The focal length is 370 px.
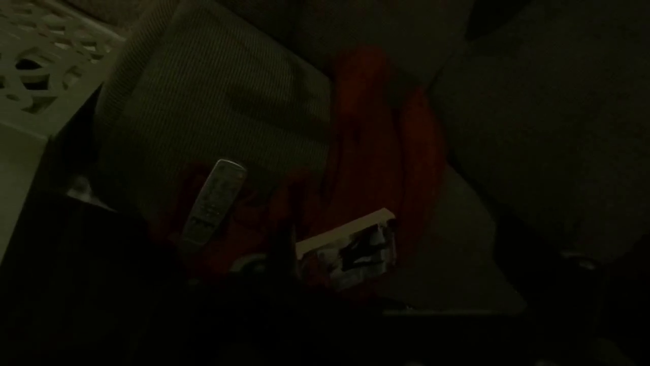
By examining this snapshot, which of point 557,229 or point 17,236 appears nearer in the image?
point 17,236

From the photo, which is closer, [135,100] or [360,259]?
[135,100]

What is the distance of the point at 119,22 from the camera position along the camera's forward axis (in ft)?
3.162

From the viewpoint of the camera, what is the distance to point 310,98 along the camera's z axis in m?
0.627

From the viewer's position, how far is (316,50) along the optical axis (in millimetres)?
757

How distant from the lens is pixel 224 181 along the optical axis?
517mm

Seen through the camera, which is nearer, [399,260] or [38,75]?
[38,75]

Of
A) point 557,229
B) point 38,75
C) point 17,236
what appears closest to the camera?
point 17,236

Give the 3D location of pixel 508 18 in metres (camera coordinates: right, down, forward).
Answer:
(0.379, -0.349, 0.780)

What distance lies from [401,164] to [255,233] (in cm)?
29.3

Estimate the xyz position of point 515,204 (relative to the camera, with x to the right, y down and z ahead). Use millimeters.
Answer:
(377, 39, 744)

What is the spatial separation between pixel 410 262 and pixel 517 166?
0.274 metres

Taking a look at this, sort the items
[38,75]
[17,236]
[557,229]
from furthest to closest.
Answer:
[557,229], [38,75], [17,236]

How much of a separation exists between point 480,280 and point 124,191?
0.689 m

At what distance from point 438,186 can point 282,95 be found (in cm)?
33.5

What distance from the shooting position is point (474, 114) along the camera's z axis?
77.5cm

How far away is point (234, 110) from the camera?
0.540m

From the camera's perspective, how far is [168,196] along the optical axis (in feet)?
1.761

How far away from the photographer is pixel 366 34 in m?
0.764

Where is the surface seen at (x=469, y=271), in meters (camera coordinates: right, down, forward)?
(0.294, 0.178, 0.767)

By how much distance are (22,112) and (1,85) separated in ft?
0.271

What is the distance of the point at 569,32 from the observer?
690 millimetres

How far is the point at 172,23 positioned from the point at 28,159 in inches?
10.83
